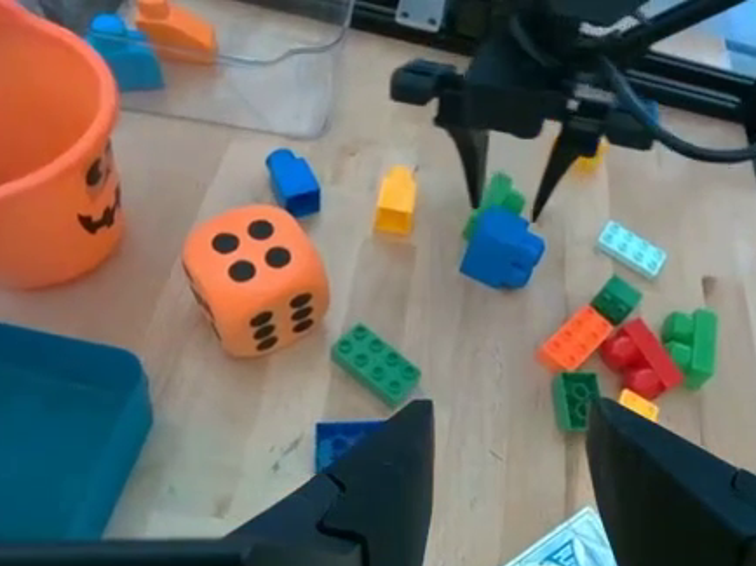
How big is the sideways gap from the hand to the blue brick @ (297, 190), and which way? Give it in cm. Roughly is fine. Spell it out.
Left: fourteen centimetres
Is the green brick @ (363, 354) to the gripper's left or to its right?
Left
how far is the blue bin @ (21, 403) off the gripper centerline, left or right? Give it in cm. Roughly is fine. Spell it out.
Left: thirty centimetres
